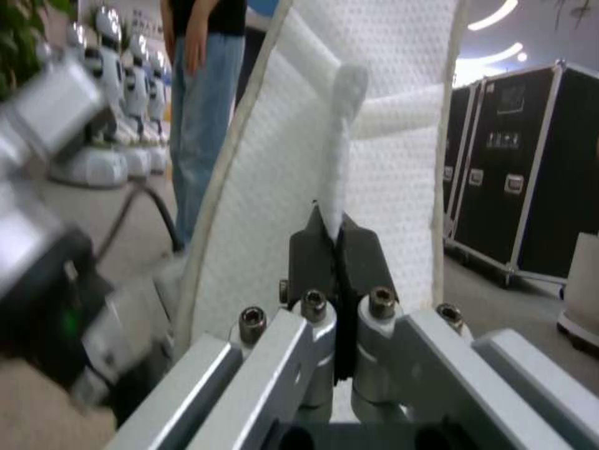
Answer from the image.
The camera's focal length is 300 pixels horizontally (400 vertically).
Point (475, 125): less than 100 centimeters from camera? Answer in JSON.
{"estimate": false}

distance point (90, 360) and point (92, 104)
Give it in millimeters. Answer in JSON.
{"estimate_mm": 99}

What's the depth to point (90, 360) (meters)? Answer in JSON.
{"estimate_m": 0.141}

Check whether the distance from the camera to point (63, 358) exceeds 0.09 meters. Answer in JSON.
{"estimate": true}

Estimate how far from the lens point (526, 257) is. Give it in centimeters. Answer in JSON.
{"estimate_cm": 235.3}

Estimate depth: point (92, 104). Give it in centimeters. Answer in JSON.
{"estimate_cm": 15.7}

